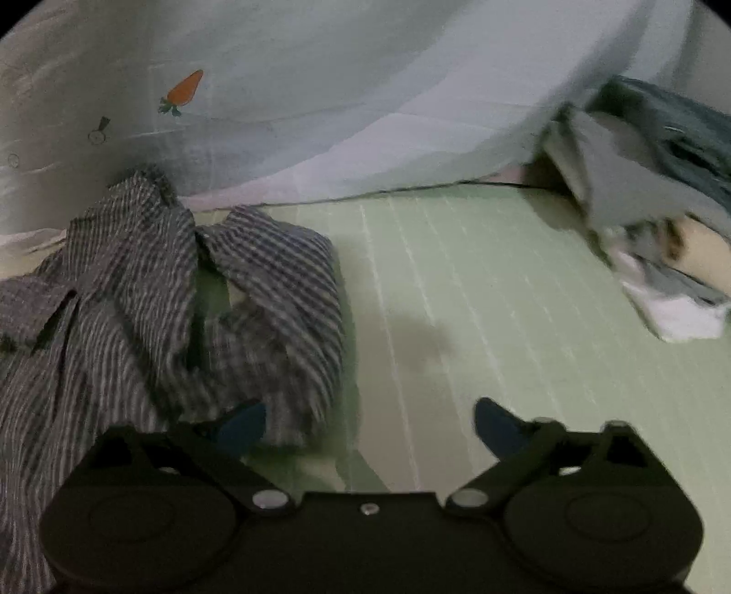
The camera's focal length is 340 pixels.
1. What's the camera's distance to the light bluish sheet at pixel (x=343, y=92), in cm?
32.5 cm.
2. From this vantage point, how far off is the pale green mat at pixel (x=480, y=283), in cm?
31.9 cm.
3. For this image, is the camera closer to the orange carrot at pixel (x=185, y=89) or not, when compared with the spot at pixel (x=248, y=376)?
No.
